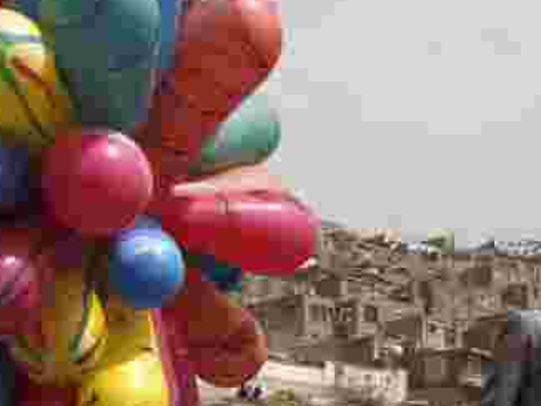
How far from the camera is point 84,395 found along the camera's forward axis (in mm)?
4489

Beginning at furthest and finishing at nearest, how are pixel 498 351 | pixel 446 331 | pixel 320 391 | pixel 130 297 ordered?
pixel 446 331 > pixel 320 391 > pixel 130 297 > pixel 498 351

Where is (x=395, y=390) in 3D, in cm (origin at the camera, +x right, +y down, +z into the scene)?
(467, 700, 5079)

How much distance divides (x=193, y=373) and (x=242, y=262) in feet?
1.85

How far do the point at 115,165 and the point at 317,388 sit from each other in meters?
43.3

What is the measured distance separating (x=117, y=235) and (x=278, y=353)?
1971 inches

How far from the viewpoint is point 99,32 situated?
418cm

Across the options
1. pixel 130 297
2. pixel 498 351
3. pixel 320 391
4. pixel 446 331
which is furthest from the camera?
pixel 446 331

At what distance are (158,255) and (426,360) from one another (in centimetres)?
5063

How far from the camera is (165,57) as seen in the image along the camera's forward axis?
15.3 ft

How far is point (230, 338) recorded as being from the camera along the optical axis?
534 centimetres

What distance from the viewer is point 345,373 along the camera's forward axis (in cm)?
4888

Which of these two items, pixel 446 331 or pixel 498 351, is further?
pixel 446 331

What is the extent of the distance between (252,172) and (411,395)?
48953mm

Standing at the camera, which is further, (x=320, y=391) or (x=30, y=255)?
(x=320, y=391)

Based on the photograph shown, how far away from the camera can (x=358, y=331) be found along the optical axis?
198 feet

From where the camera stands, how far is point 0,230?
14.7 feet

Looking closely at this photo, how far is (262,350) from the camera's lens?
18.3 ft

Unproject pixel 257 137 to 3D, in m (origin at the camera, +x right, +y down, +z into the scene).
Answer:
(-0.05, -0.26, 5.31)

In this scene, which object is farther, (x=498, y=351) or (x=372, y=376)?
(x=372, y=376)

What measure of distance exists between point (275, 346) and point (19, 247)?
5376cm

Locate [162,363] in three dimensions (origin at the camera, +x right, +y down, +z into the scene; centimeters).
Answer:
(-37, 55, 474)

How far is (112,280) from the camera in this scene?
4.52m
